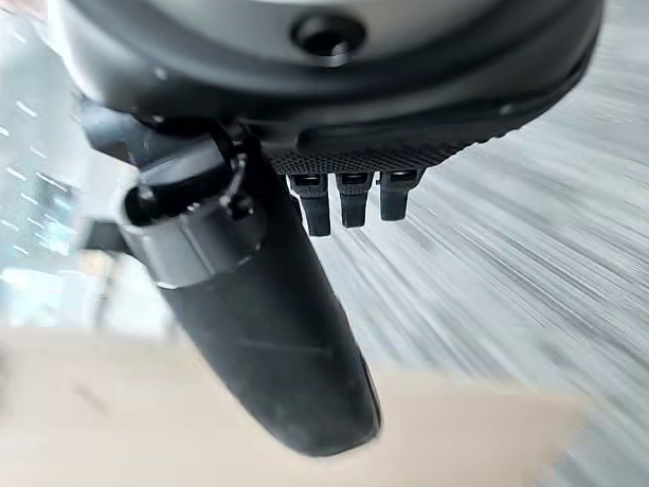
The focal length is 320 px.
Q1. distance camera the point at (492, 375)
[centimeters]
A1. 67.0

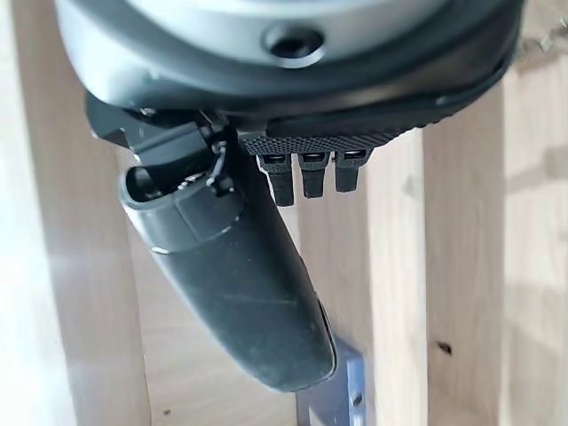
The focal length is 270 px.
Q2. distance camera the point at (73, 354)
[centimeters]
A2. 14.0

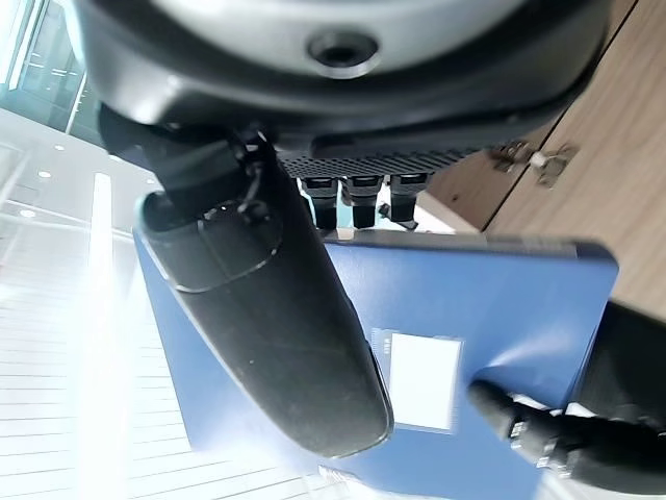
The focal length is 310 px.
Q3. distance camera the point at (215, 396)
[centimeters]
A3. 22.5

